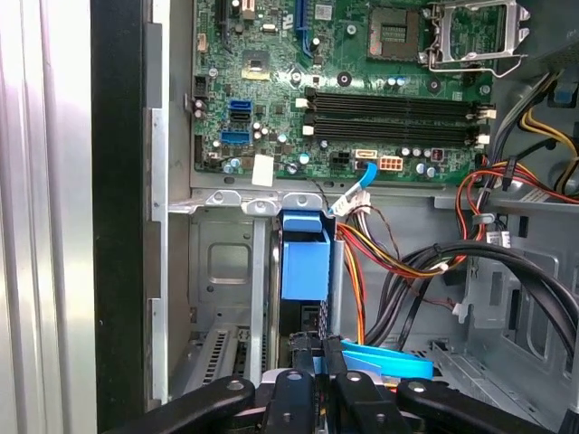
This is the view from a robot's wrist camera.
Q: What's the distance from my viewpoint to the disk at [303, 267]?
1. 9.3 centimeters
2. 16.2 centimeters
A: 2.
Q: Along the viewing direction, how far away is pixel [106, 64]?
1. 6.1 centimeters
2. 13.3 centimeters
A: 2.
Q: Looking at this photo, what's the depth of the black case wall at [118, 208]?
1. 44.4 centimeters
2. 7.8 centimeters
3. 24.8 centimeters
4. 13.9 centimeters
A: 4.
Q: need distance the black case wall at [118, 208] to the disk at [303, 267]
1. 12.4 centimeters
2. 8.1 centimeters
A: 2.
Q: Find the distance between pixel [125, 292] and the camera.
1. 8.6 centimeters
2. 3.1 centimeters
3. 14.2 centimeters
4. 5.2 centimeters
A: 3.
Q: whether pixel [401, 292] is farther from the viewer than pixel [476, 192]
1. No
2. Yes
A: 1.
